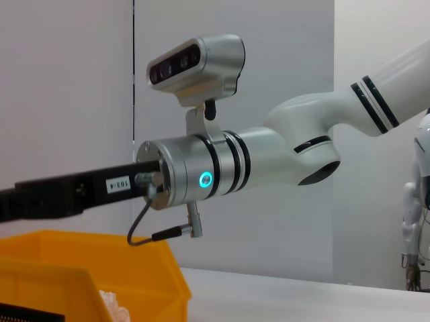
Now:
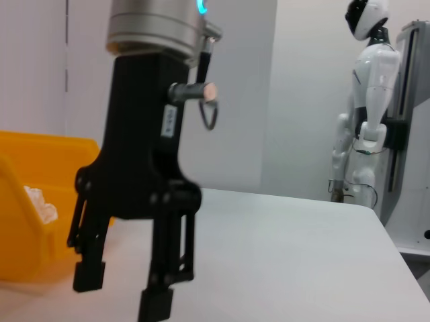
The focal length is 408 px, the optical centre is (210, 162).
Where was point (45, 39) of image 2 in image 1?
[115, 137]
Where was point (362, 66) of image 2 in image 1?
[424, 134]
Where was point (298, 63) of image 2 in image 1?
[354, 133]
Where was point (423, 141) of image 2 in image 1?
out of view
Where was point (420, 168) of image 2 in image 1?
out of view
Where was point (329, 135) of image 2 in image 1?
[396, 205]
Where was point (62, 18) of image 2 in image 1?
[130, 117]
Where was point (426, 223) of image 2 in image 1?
out of view
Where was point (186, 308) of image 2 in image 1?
out of view
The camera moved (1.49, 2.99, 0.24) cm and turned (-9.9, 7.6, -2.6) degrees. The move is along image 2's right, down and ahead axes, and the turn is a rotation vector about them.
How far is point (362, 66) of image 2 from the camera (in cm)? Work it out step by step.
In image 1: (424, 134)
Lens distortion: small
Corrected for the turn = (424, 134) rotated by (9.9, -7.6, 2.6) degrees = (366, 74)
Parallax in y = 74 − 66 = 8 px, too small to triangulate
Estimated depth ≈ 188.0 cm
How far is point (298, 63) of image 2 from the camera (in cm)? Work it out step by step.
In image 1: (354, 133)
Lens distortion: small
Corrected for the turn = (354, 133) rotated by (9.9, -7.6, 2.6) degrees = (301, 68)
Parallax in y = 68 − 63 = 5 px, too small to triangulate
Estimated depth ≈ 241.3 cm
